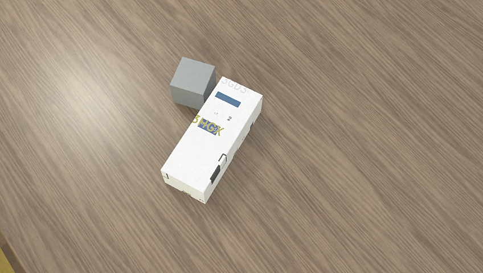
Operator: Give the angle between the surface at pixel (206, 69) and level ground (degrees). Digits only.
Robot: 0
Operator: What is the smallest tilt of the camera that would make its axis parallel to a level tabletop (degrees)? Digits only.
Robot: 65
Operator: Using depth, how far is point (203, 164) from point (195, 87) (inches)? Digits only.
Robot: 4.2
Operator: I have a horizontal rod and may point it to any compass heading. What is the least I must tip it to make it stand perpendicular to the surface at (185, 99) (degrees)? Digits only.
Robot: 0
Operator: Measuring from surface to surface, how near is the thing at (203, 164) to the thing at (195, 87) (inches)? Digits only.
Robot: 0.3
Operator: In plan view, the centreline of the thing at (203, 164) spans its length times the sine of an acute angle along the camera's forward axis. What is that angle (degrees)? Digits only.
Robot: 61
